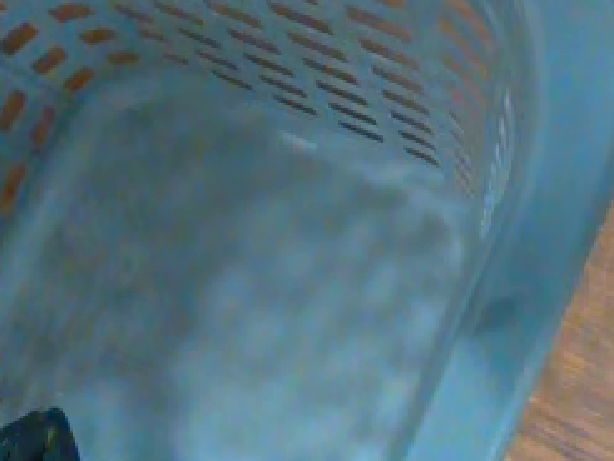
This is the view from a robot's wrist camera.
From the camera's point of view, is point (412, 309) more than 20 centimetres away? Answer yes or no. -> yes
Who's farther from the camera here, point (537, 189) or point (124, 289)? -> point (124, 289)
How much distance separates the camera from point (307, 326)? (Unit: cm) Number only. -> 41.2
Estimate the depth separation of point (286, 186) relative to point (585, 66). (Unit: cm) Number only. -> 29.3
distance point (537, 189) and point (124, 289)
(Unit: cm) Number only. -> 33.7
